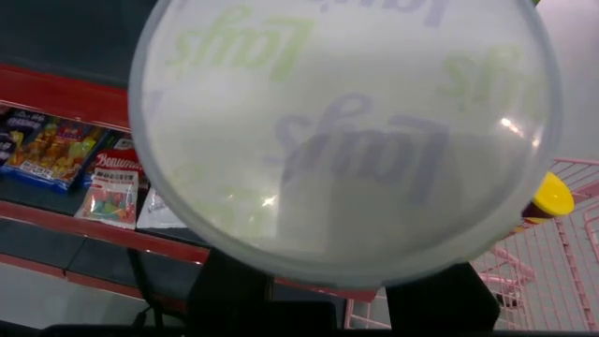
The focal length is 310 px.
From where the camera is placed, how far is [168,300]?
97.0cm

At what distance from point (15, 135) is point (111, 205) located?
0.32m

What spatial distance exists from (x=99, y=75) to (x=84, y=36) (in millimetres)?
71

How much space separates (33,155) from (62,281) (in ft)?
1.75

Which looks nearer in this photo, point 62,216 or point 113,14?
point 113,14

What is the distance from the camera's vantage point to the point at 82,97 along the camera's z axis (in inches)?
11.01

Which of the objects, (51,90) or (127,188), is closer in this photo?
(51,90)

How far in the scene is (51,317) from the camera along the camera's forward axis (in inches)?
37.84

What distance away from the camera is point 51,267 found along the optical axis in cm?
97.0

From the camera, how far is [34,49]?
0.30m

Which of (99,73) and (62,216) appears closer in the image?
(99,73)

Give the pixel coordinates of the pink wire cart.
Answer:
(562,271)

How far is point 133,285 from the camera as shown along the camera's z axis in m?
0.96

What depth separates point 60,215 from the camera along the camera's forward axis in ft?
2.11

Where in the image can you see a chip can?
(346, 131)

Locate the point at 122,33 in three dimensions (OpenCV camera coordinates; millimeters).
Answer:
(-183, -142, 319)

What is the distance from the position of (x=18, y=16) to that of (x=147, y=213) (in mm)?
404

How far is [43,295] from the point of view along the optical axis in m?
0.98

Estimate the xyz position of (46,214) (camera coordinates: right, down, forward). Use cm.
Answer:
(-52.7, 9.3, 64.5)
